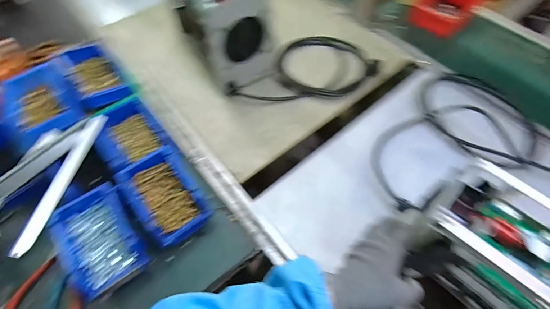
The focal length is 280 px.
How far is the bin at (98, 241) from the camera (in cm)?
48.3
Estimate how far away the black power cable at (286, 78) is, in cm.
74.7
